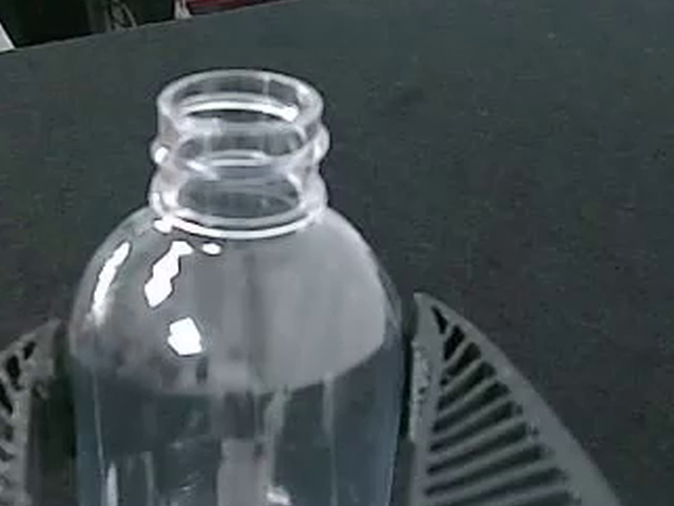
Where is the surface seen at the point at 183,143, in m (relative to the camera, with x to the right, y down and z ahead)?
(-0.018, -0.013, 0.108)

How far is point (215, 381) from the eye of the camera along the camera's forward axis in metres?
0.11

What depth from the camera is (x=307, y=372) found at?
112mm

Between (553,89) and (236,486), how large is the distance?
0.30 metres

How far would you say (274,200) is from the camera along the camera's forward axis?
0.363 feet

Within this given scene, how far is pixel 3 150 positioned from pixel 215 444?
0.951 feet

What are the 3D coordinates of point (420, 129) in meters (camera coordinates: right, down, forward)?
(0.032, -0.048, 0.368)

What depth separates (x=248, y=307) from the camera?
0.364 feet

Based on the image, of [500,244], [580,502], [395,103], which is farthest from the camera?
[395,103]

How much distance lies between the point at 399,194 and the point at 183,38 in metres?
0.14

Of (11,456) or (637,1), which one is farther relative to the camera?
(637,1)

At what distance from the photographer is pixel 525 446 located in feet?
0.34

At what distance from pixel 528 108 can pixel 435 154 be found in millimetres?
45

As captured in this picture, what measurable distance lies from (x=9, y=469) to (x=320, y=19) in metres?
0.35

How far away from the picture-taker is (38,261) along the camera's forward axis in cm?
32.4

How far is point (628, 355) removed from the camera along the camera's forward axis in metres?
0.29

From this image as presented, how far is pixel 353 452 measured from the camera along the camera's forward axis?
0.389 ft

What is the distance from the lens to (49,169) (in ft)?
1.18

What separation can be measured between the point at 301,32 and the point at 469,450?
0.34 metres

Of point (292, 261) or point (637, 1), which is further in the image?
point (637, 1)

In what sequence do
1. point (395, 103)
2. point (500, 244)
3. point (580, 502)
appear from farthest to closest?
point (395, 103) > point (500, 244) > point (580, 502)

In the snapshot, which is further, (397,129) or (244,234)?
(397,129)

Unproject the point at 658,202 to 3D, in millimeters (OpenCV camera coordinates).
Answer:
(107, -17, 334)
